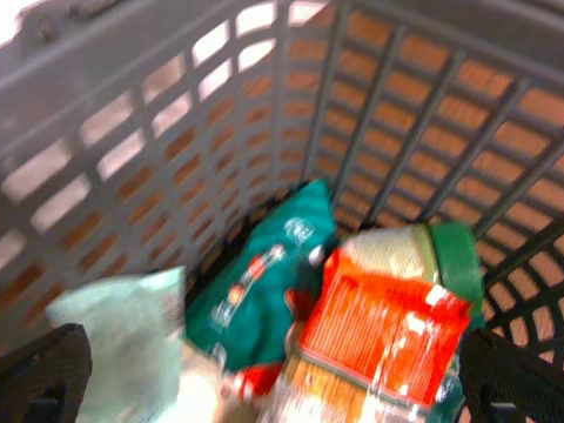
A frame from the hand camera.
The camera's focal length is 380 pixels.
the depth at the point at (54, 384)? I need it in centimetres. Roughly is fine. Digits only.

8

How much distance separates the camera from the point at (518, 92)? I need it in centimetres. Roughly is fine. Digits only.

20

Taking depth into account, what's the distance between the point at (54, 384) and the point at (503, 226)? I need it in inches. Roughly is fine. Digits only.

11

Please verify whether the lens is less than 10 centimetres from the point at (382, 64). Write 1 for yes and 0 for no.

0

